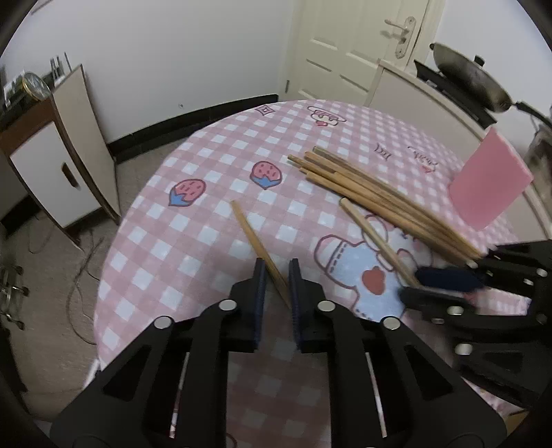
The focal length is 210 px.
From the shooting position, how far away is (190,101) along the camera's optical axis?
1203 millimetres

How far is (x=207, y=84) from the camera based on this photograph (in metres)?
1.171

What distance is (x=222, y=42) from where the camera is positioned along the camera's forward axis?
3.195ft

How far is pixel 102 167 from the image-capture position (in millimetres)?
801

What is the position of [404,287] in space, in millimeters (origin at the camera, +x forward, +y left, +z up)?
(123, -87, -51)

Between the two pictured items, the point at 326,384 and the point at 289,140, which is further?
the point at 289,140

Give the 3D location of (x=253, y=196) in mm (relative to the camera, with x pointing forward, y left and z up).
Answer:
(159, 18, 12)

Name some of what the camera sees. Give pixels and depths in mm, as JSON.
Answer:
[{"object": "glossy pink-checked tablecloth", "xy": [193, 248], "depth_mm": 128}]

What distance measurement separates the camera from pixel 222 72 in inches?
45.39

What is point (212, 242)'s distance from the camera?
0.133 meters

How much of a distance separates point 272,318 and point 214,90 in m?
1.496

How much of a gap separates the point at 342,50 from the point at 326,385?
1.364 meters

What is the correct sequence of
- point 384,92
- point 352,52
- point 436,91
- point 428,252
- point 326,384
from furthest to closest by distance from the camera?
1. point 352,52
2. point 384,92
3. point 436,91
4. point 428,252
5. point 326,384

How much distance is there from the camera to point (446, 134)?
0.367m

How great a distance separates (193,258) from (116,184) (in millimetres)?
1236

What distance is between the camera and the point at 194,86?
3.694 feet

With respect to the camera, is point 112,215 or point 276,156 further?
point 112,215

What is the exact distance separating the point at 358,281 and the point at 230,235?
0.299 ft
